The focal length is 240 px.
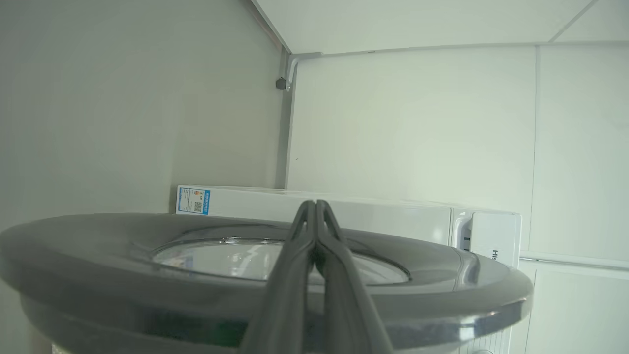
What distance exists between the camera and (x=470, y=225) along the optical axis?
0.344 meters
